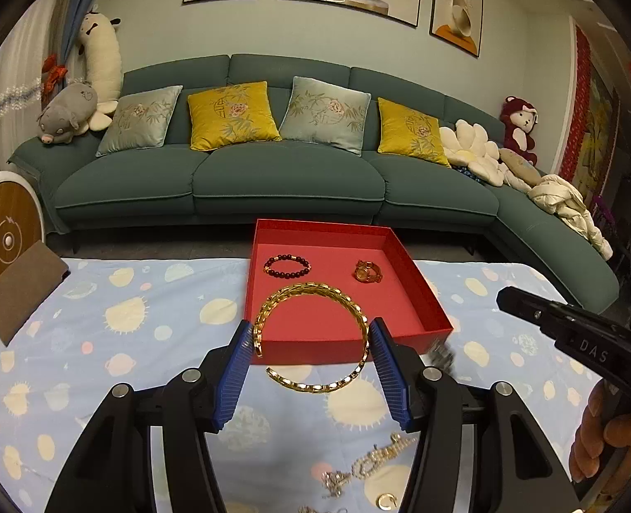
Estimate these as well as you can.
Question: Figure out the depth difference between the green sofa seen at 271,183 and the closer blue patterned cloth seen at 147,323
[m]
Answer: 0.565

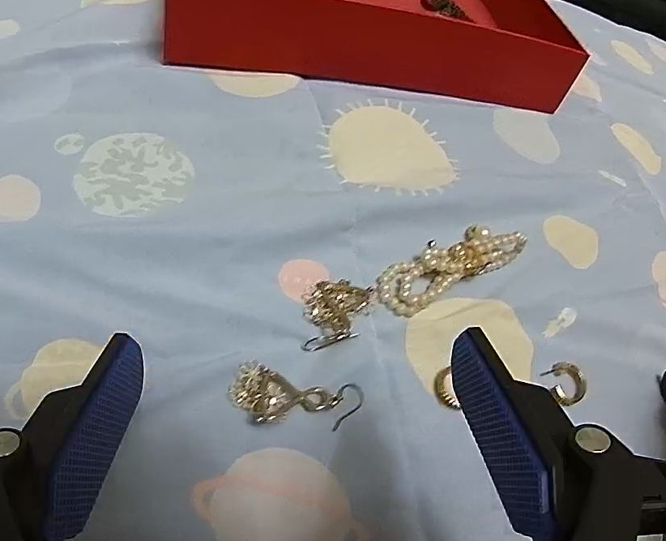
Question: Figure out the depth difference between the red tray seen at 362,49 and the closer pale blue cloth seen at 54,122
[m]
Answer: 0.038

